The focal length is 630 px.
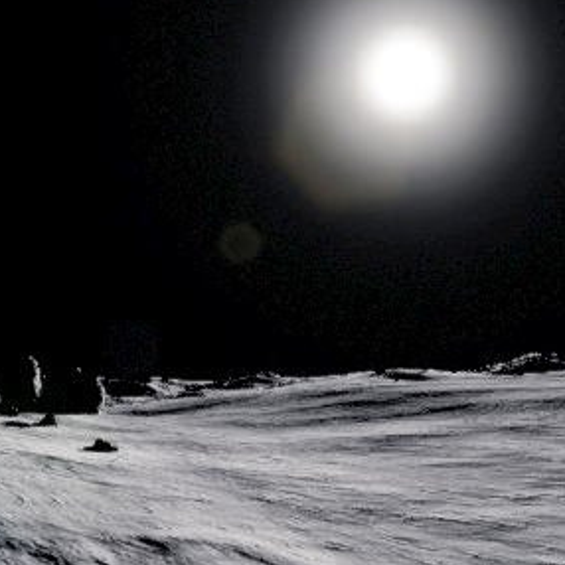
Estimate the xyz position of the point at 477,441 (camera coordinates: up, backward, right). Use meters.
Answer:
(-12.52, -51.20, 14.42)

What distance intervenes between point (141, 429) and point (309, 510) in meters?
46.4

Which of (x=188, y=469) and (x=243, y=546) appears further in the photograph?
(x=188, y=469)

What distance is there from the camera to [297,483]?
31743 mm

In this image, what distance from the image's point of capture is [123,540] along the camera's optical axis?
18082 mm

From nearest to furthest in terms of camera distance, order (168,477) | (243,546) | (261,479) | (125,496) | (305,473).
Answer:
(243,546)
(125,496)
(168,477)
(261,479)
(305,473)

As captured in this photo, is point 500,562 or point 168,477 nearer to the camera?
point 500,562

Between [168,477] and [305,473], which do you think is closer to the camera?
[168,477]

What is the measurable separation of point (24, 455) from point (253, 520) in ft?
50.3

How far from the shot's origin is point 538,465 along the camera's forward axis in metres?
38.5

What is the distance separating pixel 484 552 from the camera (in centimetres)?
2044

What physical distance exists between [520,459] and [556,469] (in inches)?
172

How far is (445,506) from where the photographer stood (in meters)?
26.9

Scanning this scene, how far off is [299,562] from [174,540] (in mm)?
3743

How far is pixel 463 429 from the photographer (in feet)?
195

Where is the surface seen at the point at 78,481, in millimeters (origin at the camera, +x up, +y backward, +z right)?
(-8392, -25195, -8635)

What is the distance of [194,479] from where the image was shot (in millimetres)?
30205

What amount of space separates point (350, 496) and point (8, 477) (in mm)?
14576

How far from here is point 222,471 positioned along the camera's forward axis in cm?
3433

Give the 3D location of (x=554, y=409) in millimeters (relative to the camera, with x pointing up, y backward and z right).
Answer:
(-13220, -68270, 26569)

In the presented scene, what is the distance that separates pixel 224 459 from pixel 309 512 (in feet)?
58.2

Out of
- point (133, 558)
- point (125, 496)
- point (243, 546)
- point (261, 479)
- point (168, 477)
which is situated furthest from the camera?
point (261, 479)

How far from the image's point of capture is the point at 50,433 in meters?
50.2
